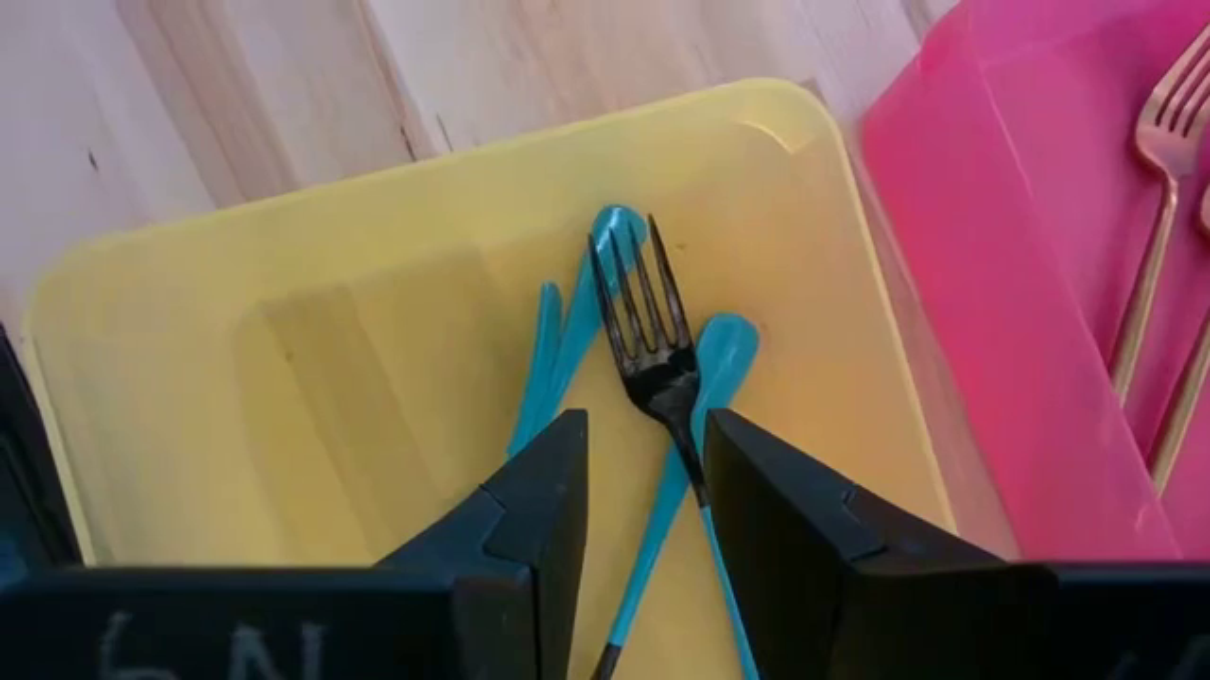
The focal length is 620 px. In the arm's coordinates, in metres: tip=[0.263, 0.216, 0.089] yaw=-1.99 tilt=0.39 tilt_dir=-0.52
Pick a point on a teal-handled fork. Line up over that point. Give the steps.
Teal-handled fork: pixel (643, 340)
Where the gripper would land: (622, 400)
Error right in the image ≈ 0.006 m
Error up in the image ≈ 0.020 m
Image right, in the arm's axes = (cos(yaw), sin(yaw)) = (cos(-1.99), sin(-1.99)) = (-0.407, -0.913)
Image up, in the arm's axes = (-sin(yaw), cos(yaw)) = (0.913, -0.407)
Move = error right · image right + error up · image up = 0.006 · (-0.407, -0.913) + 0.020 · (0.913, -0.407) = (0.016, -0.014) m
Target = tip + move = (0.263, 0.216) + (0.016, -0.014) = (0.279, 0.202) m
Length of the move = √(0.016² + (-0.014)²) = 0.021 m
Lined up before the move (within 0.02 m)? 0.021 ≥ 0.02, so no
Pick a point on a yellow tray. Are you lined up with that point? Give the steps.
Yellow tray: pixel (227, 378)
Where the gripper would land: (622, 400)
Error right in the image ≈ -0.126 m
Error up in the image ≈ 0.007 m
Image right, in the arm's axes = (cos(yaw), sin(yaw)) = (cos(-1.99), sin(-1.99)) = (-0.407, -0.913)
Image up, in the arm's axes = (-sin(yaw), cos(yaw)) = (0.913, -0.407)
Move = error right · image right + error up · image up = -0.126 · (-0.407, -0.913) + 0.007 · (0.913, -0.407) = (0.058, 0.112) m
Target = tip + move = (0.263, 0.216) + (0.058, 0.112) = (0.321, 0.328) m
Length of the move = √(0.058² + 0.112²) = 0.126 m
Lined up (within 0.02 m)? 0.126 ≥ 0.02, so no
